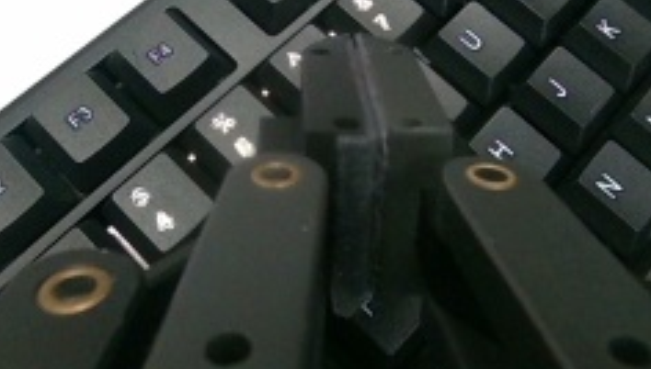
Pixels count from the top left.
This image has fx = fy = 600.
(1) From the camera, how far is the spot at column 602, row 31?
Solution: around 4.8 inches
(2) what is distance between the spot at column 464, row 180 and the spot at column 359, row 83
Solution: around 0.9 inches
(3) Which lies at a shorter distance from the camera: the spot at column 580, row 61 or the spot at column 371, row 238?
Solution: the spot at column 371, row 238
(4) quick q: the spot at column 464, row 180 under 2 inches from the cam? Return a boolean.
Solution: false
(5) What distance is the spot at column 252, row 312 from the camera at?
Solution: around 2.3 inches
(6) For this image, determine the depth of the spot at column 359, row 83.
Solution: around 3.5 inches
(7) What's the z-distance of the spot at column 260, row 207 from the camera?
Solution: around 2.8 inches
